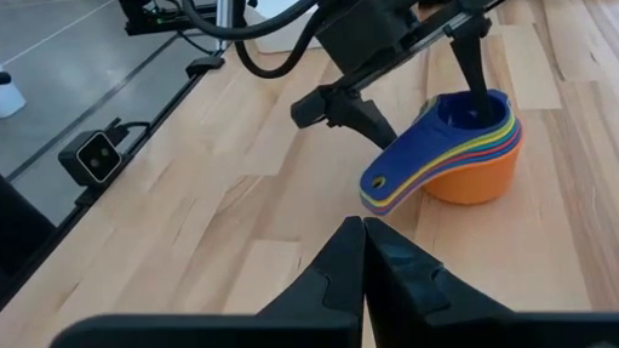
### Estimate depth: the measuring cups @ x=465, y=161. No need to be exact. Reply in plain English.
The camera is separated from the measuring cups @ x=465, y=161 by 27 centimeters.

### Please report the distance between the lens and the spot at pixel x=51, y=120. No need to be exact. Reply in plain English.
Measured from the camera, the spot at pixel x=51, y=120 is 248 centimeters away.

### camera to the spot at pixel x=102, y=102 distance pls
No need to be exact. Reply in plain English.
From the lens, the spot at pixel x=102, y=102 is about 253 centimeters away.

